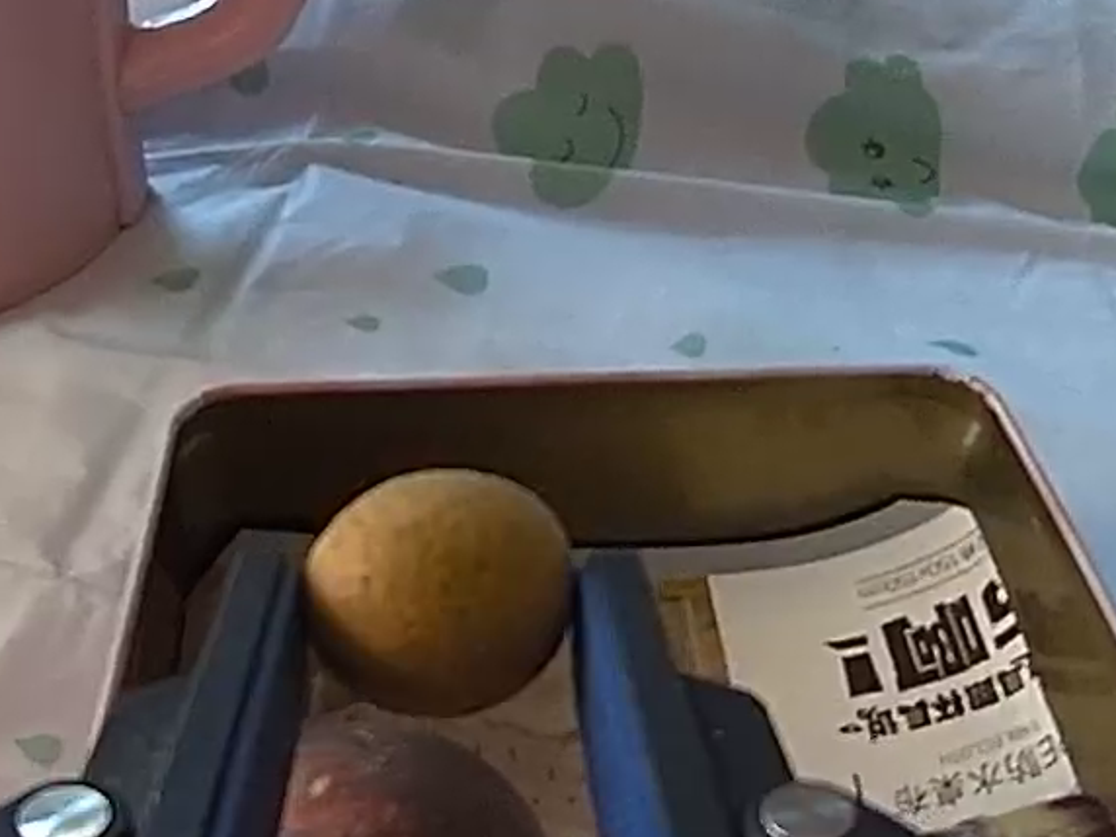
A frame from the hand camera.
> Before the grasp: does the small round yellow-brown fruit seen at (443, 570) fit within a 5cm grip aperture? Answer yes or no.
Yes.
